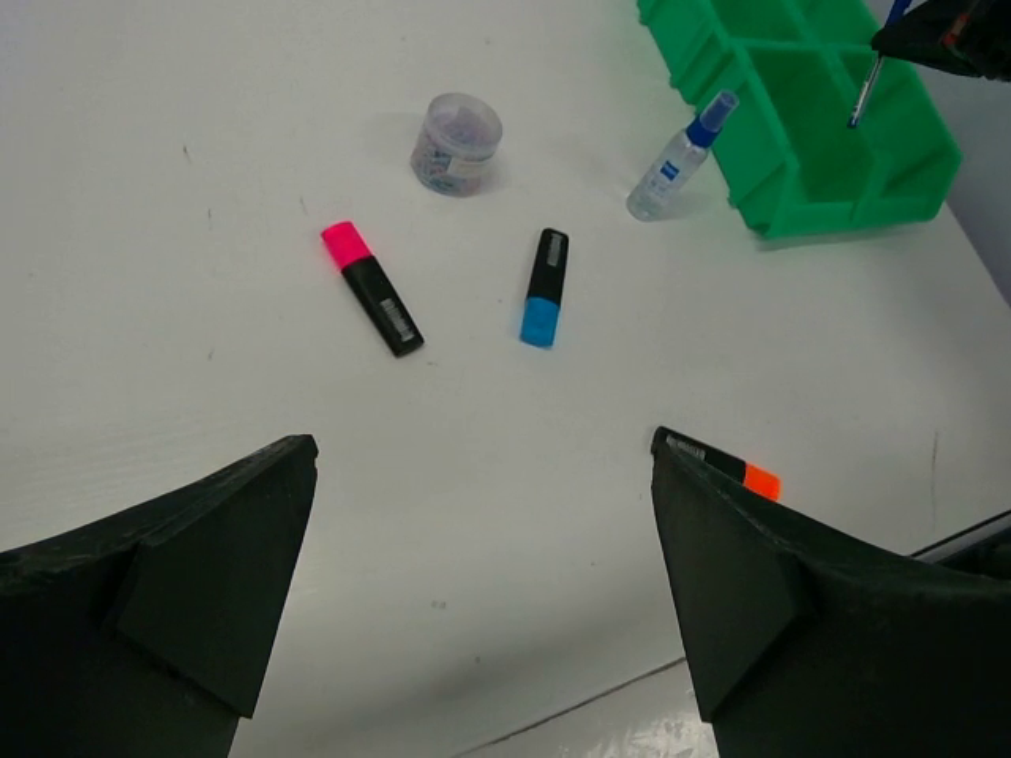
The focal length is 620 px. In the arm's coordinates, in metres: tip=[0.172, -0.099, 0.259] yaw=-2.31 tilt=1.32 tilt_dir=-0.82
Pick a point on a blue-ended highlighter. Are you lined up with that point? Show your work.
Blue-ended highlighter: pixel (542, 311)
Where the gripper would land, going straight down: (360, 575)
Gap right in the picture ≈ 0.112 m
Gap up in the picture ≈ 0.194 m
Picture right, in the arm's axes = (cos(yaw), sin(yaw)) = (cos(-2.31), sin(-2.31)) = (-0.674, -0.739)
Picture up, in the arm's axes = (-sin(yaw), cos(yaw)) = (0.739, -0.674)
Move = gap right × picture right + gap up × picture up = 0.112 × (-0.674, -0.739) + 0.194 × (0.739, -0.674) = (0.068, -0.214) m
New position = tip + move = (0.172, -0.099) + (0.068, -0.214) = (0.240, -0.313) m
Distance to move = √(0.068² + (-0.214)²) = 0.225 m
Lined up (within 0.02 m)? 0.225 ≥ 0.02, so no
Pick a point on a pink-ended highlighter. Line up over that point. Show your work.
Pink-ended highlighter: pixel (353, 256)
Where the gripper would land, going straight down: (360, 575)
Gap right in the picture ≈ -0.029 m
Gap up in the picture ≈ 0.210 m
Picture right, in the arm's axes = (cos(yaw), sin(yaw)) = (cos(-2.31), sin(-2.31)) = (-0.674, -0.739)
Picture up, in the arm's axes = (-sin(yaw), cos(yaw)) = (0.739, -0.674)
Move = gap right × picture right + gap up × picture up = -0.029 × (-0.674, -0.739) + 0.210 × (0.739, -0.674) = (0.175, -0.120) m
New position = tip + move = (0.172, -0.099) + (0.175, -0.120) = (0.347, -0.219) m
Distance to move = √(0.175² + (-0.120)²) = 0.212 m
Lined up already (within 0.02 m)? 0.212 ≥ 0.02, so no
